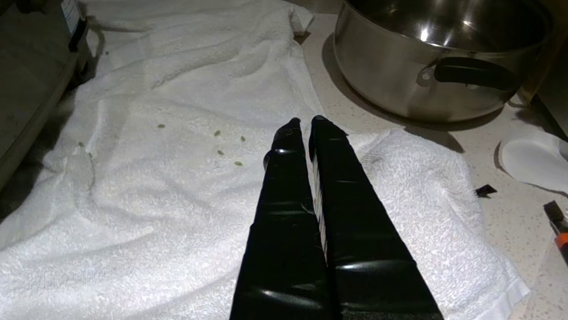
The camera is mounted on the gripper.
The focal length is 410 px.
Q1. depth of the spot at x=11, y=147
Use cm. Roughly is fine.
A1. Roughly 33 cm from the viewpoint.

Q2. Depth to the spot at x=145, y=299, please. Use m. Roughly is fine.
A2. 0.31 m, roughly.

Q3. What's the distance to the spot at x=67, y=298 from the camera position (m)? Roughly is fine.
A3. Close to 0.30 m.

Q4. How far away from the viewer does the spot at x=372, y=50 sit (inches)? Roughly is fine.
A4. About 17 in.

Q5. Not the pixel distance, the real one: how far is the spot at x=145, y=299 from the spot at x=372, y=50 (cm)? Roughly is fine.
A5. Roughly 33 cm.

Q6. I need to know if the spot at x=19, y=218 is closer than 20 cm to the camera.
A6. No

